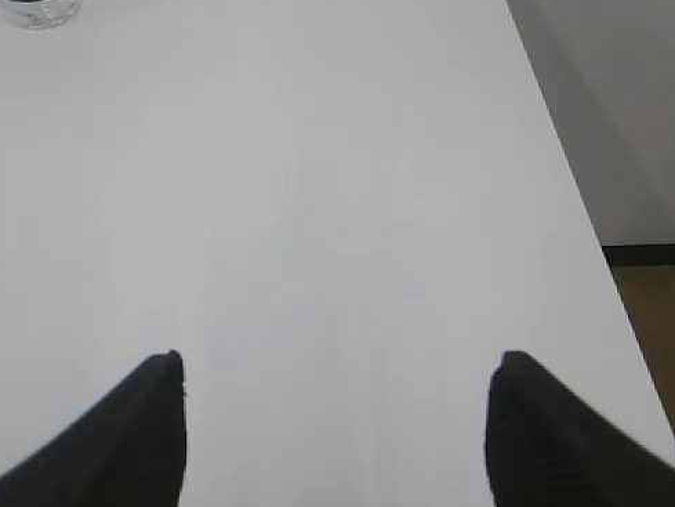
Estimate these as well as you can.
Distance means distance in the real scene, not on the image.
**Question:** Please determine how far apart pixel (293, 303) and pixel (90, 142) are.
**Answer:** Just about 180 millimeters.

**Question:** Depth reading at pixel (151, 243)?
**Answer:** 404 millimeters.

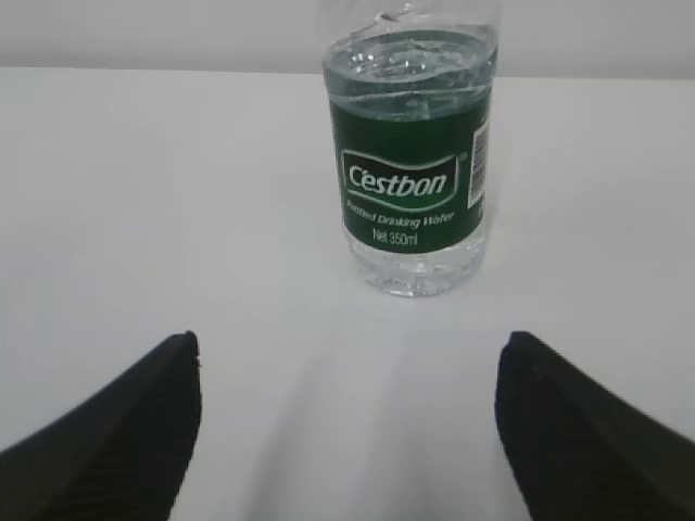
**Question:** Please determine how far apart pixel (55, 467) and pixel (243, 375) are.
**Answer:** Just about 128 millimeters.

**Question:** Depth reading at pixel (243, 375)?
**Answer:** 196 millimeters.

